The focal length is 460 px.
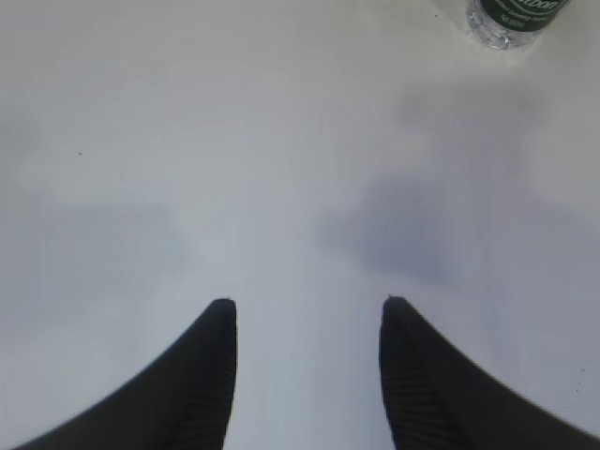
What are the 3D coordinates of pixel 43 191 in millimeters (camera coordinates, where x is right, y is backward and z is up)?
(-169, -307, 12)

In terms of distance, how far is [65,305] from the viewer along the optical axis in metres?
0.292

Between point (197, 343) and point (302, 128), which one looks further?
point (302, 128)

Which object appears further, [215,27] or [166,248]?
[215,27]

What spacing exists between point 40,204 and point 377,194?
22.3 cm

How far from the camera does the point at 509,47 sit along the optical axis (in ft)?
1.114

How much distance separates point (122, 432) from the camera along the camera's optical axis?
6.5 centimetres

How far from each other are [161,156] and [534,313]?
0.268 metres

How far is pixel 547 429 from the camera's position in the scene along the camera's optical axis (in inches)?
2.56

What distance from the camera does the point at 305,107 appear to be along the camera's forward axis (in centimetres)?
32.8

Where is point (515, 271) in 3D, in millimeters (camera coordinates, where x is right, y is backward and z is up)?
(142, -307, -41)

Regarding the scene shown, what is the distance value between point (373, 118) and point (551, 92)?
13.2 cm

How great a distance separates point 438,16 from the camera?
349 mm

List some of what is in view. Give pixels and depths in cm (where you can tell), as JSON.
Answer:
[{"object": "water bottle", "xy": [516, 19]}, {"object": "bare white desk", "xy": [188, 141], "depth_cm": 31.9}]

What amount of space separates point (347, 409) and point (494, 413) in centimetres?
23.2

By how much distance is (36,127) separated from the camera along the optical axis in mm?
317

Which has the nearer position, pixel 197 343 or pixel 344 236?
pixel 197 343

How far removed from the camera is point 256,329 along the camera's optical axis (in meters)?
0.292
